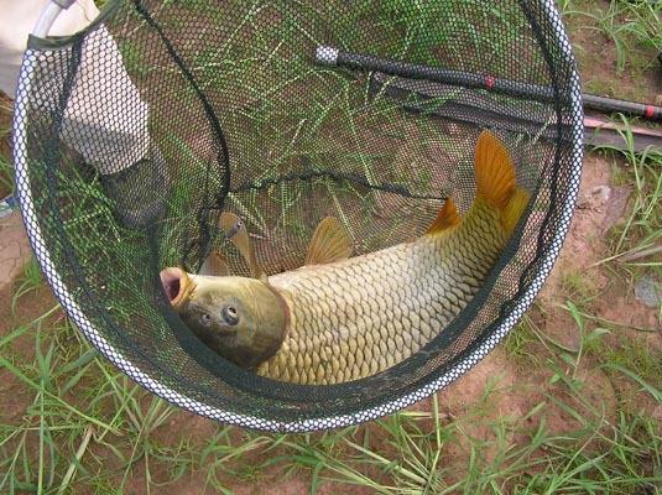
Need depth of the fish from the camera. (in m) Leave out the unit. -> 1.16
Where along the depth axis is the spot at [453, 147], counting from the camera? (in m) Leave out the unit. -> 1.37
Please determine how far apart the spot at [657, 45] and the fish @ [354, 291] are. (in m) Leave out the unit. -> 0.62
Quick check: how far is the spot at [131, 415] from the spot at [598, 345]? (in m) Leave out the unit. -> 0.57
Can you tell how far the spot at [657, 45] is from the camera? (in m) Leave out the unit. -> 1.48
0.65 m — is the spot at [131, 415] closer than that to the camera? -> no
